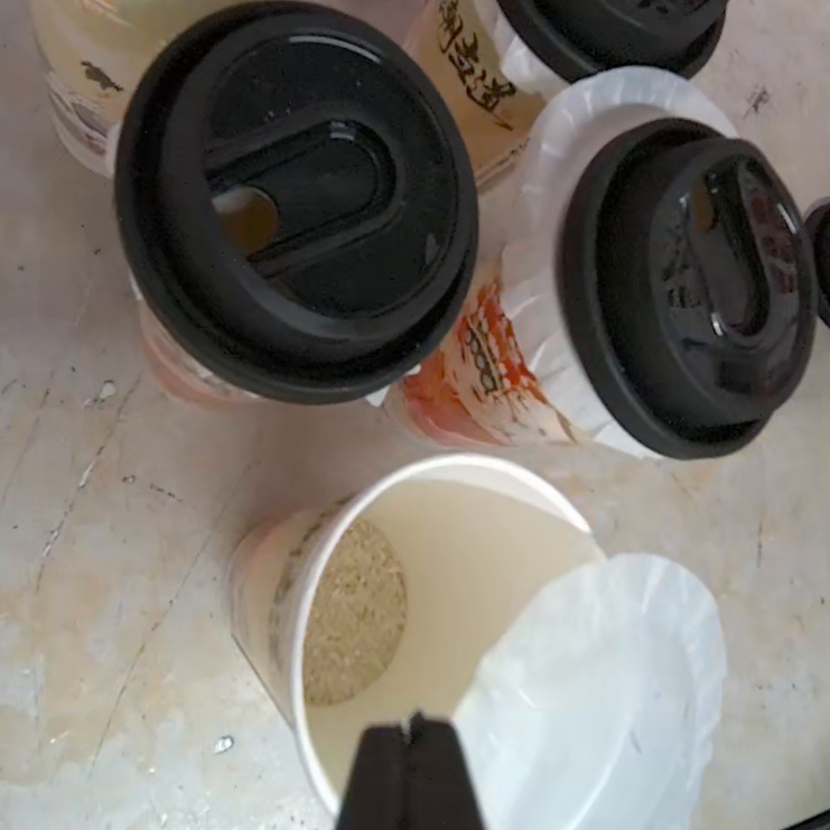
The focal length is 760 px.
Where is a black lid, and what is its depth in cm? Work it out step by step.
Position in the image: (297, 215)
Edges: (212, 16), (377, 388)
Size in pixels = √((377 − 212)² + (388 − 16)²) = 407 px
Actual size ≈ 8.7 cm
Depth = focal length × actual size ÷ size in pixels = 760 × 8.7 ÷ 407 = 16.2 cm
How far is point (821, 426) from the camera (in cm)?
47.2
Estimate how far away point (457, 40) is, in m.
0.247
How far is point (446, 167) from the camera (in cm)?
17.8
